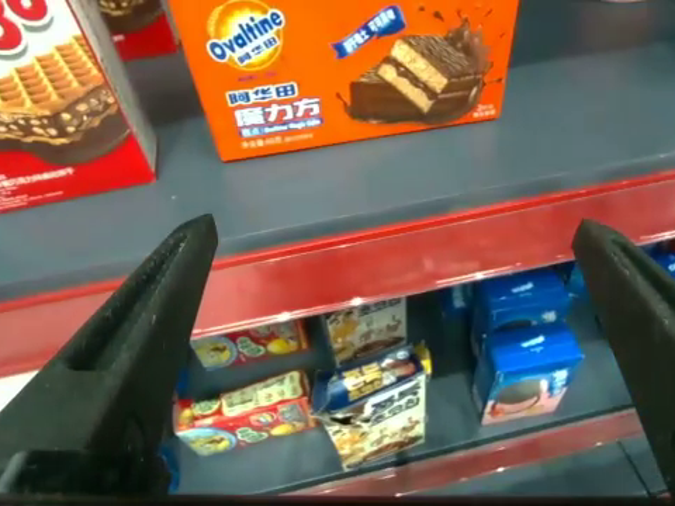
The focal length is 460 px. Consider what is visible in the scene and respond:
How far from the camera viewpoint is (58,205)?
250mm

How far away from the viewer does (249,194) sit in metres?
0.242

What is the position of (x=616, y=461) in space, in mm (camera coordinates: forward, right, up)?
(490, 310, -232)

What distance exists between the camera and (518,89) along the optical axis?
0.966ft

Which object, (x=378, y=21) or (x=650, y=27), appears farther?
(x=650, y=27)

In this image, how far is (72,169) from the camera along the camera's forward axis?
0.785 feet

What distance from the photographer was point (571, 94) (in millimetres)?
289

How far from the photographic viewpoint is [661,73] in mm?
303

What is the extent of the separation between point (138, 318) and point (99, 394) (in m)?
0.019

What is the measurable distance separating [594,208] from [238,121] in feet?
0.629

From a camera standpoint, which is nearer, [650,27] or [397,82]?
[397,82]

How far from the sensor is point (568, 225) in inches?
9.38

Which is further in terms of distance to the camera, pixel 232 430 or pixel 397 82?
pixel 232 430

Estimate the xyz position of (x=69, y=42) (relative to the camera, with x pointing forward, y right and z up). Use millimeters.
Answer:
(198, -112, 88)

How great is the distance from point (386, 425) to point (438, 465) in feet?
0.318

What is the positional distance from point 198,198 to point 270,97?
64mm

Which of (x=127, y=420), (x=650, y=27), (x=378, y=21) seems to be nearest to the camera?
(x=127, y=420)

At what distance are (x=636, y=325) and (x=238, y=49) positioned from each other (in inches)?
7.75

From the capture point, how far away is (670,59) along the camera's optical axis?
31.6cm

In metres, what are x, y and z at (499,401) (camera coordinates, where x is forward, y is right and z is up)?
(0.446, 0.162, -0.147)

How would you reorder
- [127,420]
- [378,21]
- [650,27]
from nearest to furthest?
[127,420]
[378,21]
[650,27]

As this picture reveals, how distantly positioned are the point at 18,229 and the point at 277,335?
32.7cm

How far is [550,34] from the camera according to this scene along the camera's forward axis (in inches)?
13.58
